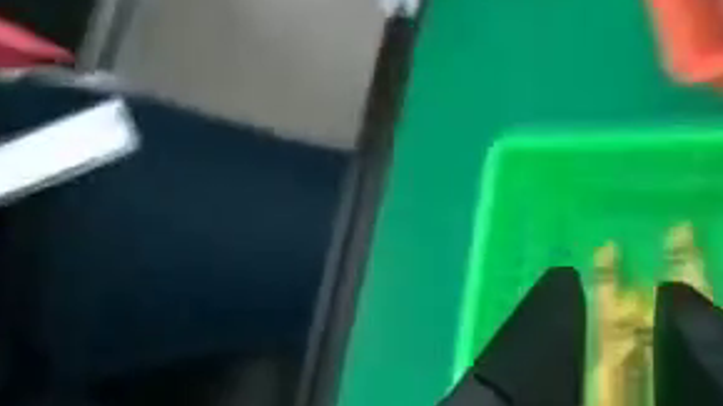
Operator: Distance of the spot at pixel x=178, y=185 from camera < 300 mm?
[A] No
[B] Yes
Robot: A
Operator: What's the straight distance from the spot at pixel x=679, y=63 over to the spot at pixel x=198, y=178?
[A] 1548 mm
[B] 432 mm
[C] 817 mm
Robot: B
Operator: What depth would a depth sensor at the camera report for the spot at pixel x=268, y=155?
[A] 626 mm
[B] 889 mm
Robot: A
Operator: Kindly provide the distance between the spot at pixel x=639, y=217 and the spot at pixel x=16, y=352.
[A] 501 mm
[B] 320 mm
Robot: A
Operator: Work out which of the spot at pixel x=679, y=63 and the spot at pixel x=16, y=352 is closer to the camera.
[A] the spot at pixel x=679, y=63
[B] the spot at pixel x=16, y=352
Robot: A
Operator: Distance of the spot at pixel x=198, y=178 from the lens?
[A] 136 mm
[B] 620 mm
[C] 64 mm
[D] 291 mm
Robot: B
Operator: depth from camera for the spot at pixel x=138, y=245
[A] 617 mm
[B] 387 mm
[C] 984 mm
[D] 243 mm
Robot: A
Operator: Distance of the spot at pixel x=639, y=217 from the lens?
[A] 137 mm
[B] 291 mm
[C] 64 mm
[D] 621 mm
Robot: B
